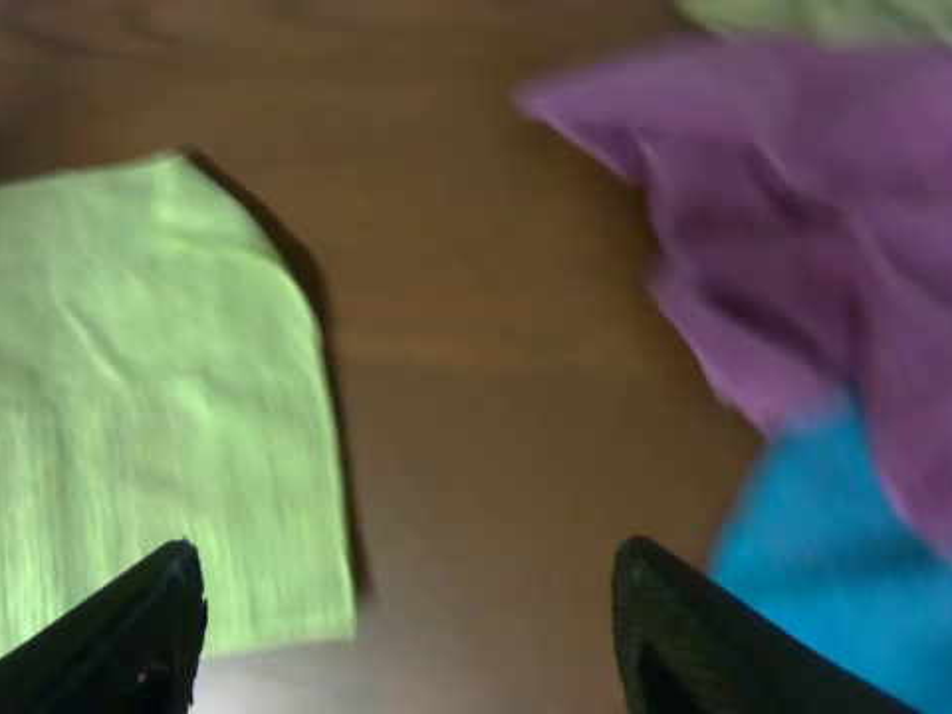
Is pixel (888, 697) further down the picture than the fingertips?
Yes
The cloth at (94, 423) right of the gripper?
No
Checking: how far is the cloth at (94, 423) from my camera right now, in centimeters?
38.6 cm
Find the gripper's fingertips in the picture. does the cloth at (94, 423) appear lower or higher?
Higher
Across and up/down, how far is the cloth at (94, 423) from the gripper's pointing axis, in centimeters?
Left 18.5 cm; down 12.7 cm
